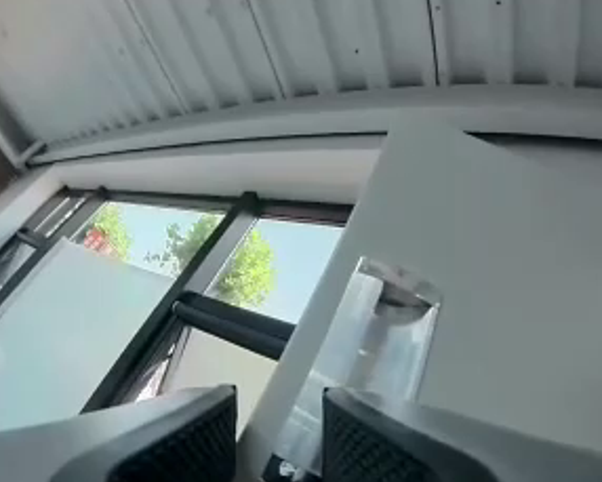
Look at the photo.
Depth check: which is nearer the camera, the point at (93,64) or the point at (358,171)?
That would be the point at (358,171).
From the point at (314,169), how far is the point at (93,64) (meters)?
Close to 1.83 m.
From the camera's point of view, is the point at (274,24) more than 2 m away?
No.
How much distance lies between the point at (358,171) and the point at (274,24), point to point (meters)?
roughly 0.74 m
The point at (59,331) is how far from the camera (meters)?
Looks like 1.51 m.
Tell me how far into the scene the point at (64,49) sits, measured from the camera. Give it in meters.
Maybe 1.79 m.
